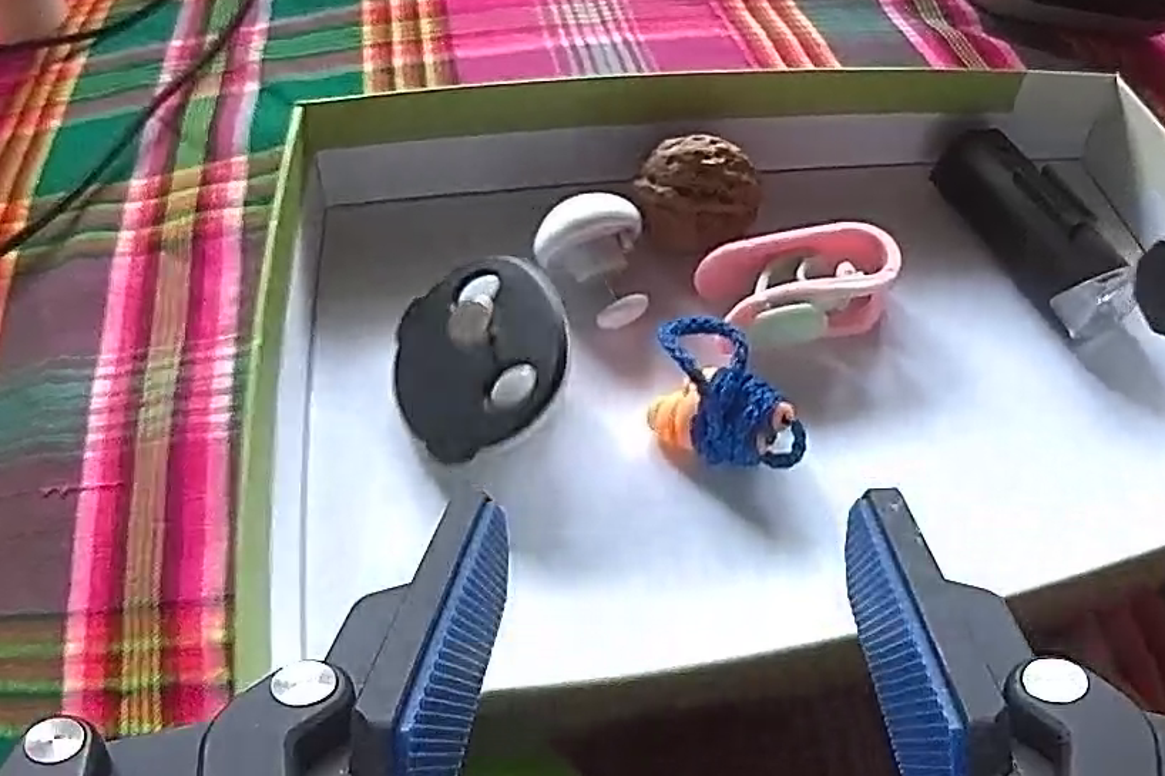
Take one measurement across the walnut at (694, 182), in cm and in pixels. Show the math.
True span ~ 2.7 cm
Edge pixels: (683, 136), (711, 248)
Span in the image = sqrt((711 - 683)**2 + (248 - 136)**2) = 115 px
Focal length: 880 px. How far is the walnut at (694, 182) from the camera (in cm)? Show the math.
Depth = focal length * true span / span in the image = 880 * 2.7 / 115 = 20.7 cm
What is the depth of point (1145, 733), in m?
0.065
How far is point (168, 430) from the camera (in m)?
0.174
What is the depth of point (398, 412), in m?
0.184
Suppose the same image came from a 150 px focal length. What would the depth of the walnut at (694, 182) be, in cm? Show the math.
Depth = focal length * true span / span in the image = 150 * 2.7 / 115 = 3.5 cm
